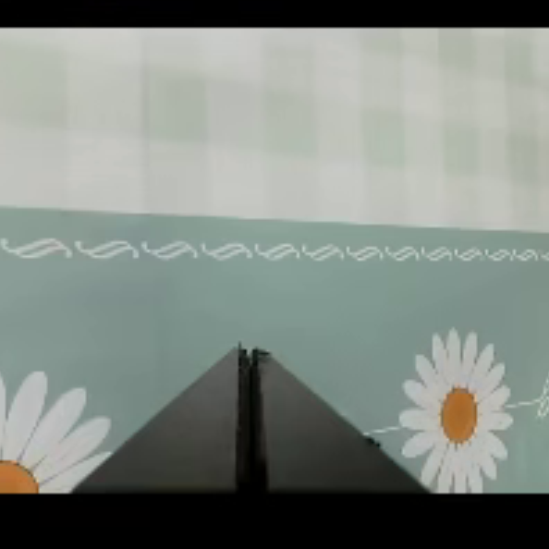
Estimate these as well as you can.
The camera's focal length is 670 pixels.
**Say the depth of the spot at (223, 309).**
approximately 14.4 inches

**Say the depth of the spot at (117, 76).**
approximately 13.3 inches

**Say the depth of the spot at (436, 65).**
approximately 18.8 inches

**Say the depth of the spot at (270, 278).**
approximately 15.2 inches

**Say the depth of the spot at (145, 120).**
approximately 13.6 inches

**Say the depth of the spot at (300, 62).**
approximately 16.0 inches

